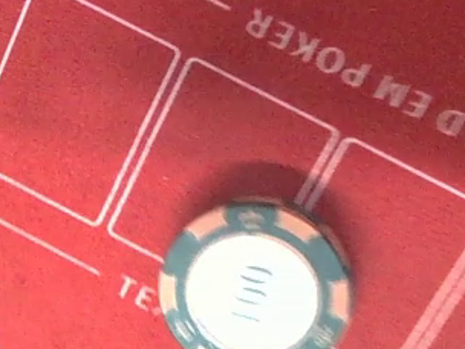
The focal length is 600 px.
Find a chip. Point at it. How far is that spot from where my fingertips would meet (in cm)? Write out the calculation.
Where the fingertips would meet: at (242, 319), depth ≈ 9.6 cm
Chip: at (256, 300), depth ≈ 12.5 cm
Ahead = object depth − fingertip depth = 12.5 − 9.6 = 2.9 cm
Right of the fingertips ≈ 0.4 cm
Down from the fingertips ≈ 0.7 cm
Total distance = √(ahead² + right² + down²) = √(2.9² + 0.4² + 0.7²) = 3.0 cm
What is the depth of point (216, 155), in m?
0.131
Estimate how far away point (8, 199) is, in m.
0.139
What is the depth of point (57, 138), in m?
0.135
